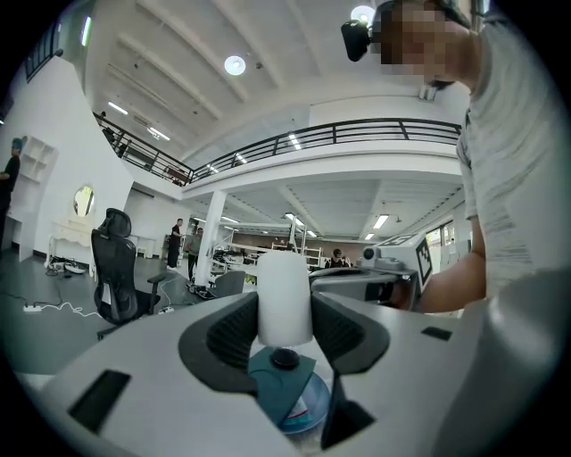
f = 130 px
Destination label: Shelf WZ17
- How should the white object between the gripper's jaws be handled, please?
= Keep a gentle, steady grip on its sides and hold it upright.
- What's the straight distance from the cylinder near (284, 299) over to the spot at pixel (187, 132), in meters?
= 8.44
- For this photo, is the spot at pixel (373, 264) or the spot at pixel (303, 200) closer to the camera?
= spot at pixel (373, 264)
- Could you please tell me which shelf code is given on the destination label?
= The shelf code on the label is WZ17.
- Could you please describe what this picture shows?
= It is a wide-angle view of a large, bright indoor workspace with a railed upper level, several people and an office chair, seen from a gripper holding a white cylindrical object.
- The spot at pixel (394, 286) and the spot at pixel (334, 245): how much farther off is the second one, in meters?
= 6.02
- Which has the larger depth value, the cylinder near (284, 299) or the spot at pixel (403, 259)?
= spot at pixel (403, 259)
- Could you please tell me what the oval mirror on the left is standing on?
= It is on a white table by the wall.
